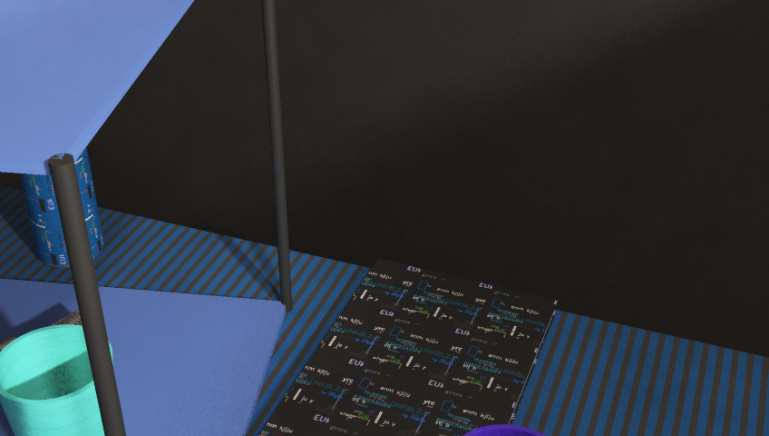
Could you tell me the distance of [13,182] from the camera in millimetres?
1390

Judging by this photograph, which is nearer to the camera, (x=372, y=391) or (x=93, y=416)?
(x=93, y=416)

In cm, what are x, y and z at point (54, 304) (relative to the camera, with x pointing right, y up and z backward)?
(-25.1, -6.6, -78.1)

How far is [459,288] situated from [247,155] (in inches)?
19.70

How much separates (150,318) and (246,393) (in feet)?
0.373

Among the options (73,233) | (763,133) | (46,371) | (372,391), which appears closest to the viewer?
(73,233)

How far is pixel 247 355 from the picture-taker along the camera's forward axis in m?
0.733

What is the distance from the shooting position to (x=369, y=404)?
2.250ft

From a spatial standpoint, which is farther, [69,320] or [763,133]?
[763,133]

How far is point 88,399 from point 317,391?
0.590ft

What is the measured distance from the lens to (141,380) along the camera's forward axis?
71.1cm

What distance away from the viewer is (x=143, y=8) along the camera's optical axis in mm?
470

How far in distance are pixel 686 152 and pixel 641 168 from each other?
0.049 m

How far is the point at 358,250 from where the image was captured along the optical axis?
1238 mm

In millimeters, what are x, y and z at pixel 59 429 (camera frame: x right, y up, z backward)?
(-178, -115, -562)

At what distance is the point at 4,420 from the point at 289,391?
189 mm

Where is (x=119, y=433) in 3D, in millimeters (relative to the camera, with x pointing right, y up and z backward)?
(-110, -89, -426)

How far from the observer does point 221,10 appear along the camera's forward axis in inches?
44.37

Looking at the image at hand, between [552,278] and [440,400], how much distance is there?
1.629ft

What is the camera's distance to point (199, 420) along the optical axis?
26.76 inches

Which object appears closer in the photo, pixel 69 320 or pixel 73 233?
pixel 73 233

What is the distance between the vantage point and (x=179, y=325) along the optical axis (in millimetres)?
761

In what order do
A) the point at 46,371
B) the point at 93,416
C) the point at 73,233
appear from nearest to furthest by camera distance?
the point at 73,233
the point at 93,416
the point at 46,371
